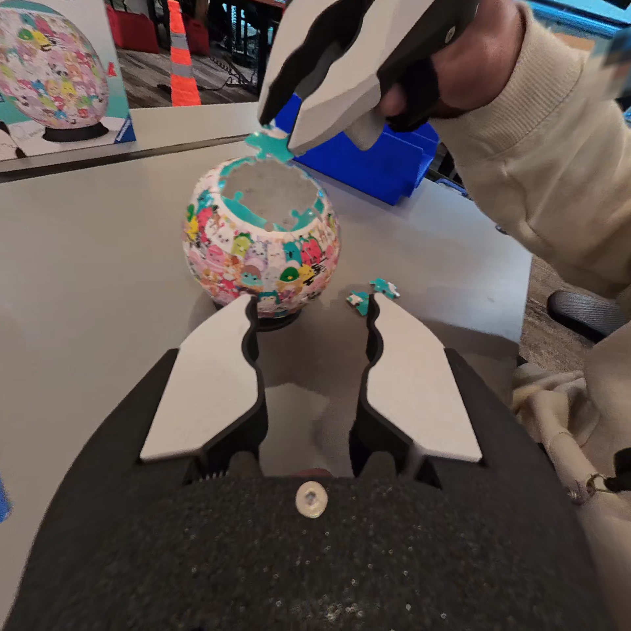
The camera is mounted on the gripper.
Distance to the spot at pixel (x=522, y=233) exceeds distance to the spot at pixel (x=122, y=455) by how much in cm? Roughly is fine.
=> 20
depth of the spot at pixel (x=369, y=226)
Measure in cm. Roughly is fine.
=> 43
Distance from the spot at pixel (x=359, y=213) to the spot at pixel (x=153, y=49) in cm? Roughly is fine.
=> 455
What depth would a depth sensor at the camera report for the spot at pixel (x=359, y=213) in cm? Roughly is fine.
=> 45
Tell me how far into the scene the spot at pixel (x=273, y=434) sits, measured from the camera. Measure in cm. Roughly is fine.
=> 20
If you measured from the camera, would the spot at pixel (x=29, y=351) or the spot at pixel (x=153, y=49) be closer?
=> spot at pixel (x=29, y=351)
